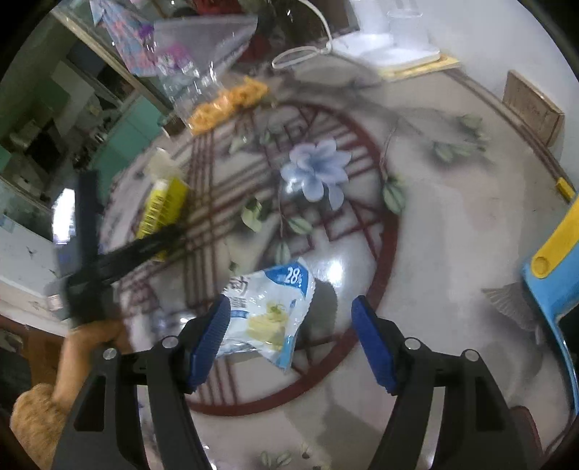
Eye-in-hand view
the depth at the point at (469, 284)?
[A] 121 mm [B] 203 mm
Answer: [A]
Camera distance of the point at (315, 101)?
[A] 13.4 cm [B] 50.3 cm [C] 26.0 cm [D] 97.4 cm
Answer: [C]
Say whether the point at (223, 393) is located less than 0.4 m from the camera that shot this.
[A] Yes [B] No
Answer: [A]
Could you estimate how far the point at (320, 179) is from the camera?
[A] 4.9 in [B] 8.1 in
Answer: [B]
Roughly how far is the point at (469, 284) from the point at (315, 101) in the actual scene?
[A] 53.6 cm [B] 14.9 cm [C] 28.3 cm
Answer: [C]
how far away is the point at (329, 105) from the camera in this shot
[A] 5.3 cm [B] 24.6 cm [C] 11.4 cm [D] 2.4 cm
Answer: [B]
